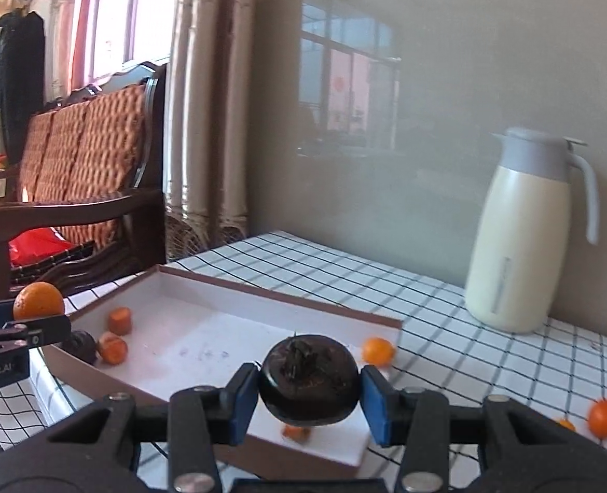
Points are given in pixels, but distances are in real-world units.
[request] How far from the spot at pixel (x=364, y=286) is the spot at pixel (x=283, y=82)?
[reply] 48.8 cm
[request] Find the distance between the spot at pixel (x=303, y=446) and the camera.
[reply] 28.6 cm
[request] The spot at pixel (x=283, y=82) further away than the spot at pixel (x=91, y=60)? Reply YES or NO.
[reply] NO
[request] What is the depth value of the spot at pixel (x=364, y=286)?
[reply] 60.2 cm
